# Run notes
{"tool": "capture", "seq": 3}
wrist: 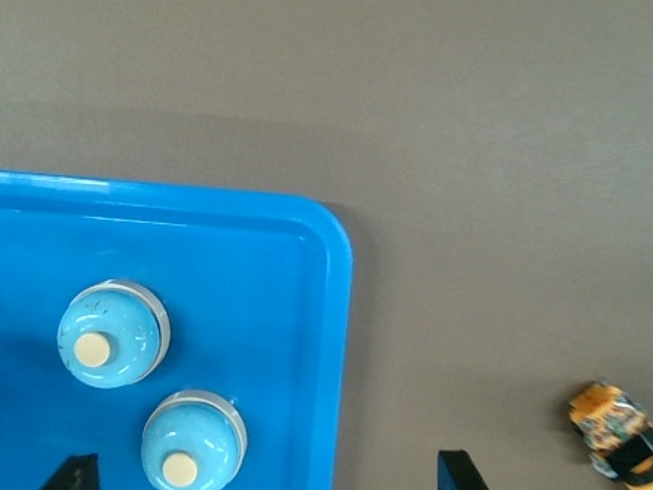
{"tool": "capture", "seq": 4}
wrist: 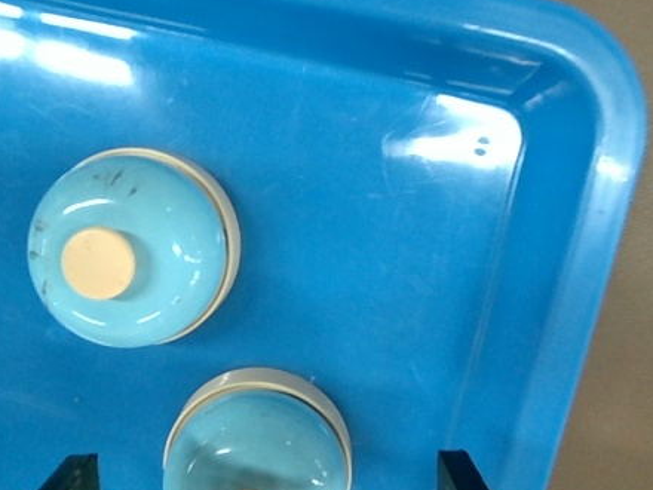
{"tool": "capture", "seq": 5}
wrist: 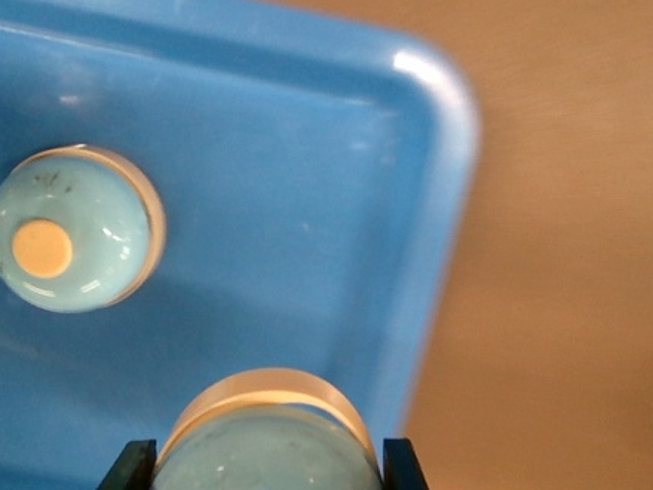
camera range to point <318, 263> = 0.238m
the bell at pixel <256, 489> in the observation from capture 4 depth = 0.163m
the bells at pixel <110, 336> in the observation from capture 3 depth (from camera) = 0.316m
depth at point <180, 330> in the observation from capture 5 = 0.243m
